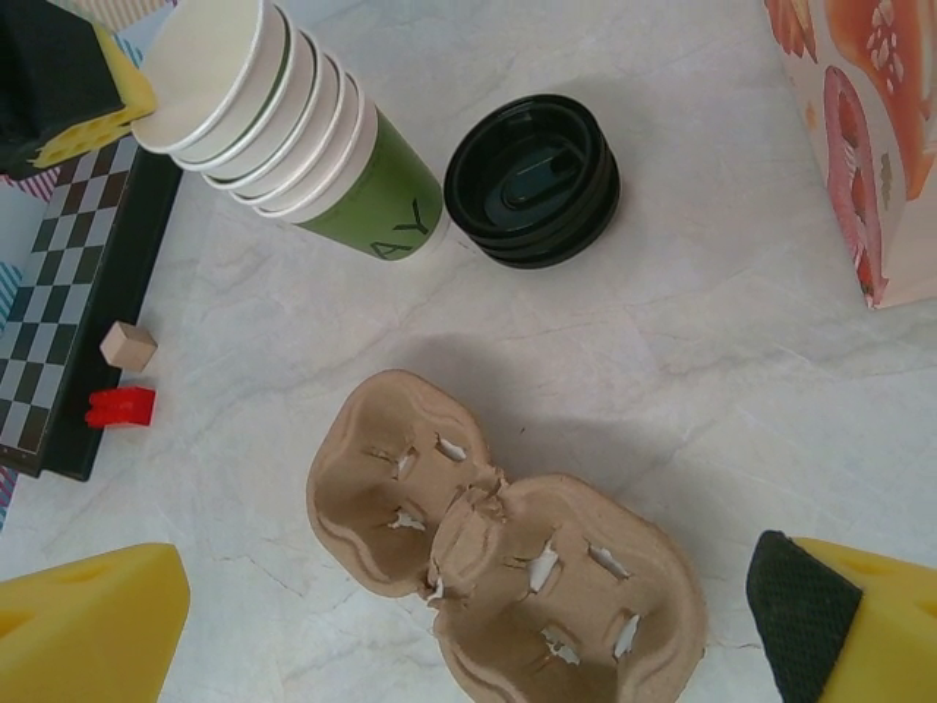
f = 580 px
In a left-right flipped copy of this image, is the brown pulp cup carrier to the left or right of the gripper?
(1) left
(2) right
(2)
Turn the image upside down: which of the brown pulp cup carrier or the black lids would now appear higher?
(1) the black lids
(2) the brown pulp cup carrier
(2)
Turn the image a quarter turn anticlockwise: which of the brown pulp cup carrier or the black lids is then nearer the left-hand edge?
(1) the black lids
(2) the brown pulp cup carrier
(1)
